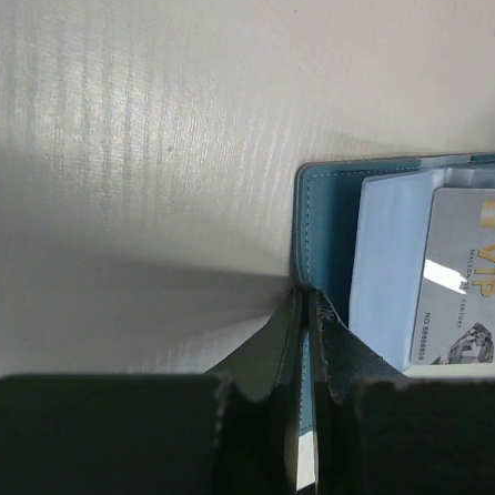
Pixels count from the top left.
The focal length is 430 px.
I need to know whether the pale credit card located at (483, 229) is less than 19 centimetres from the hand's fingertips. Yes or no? yes
